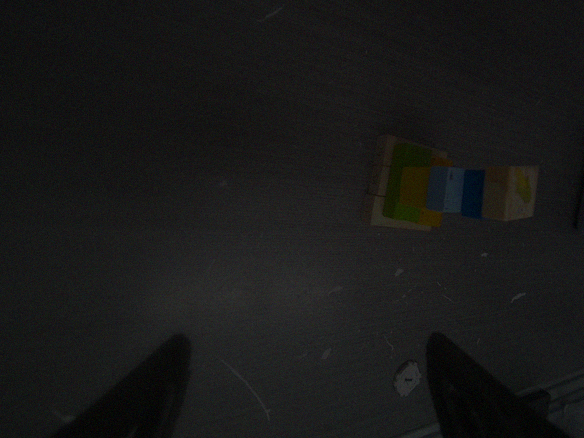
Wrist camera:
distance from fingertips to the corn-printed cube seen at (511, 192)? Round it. It measures 6 inches.
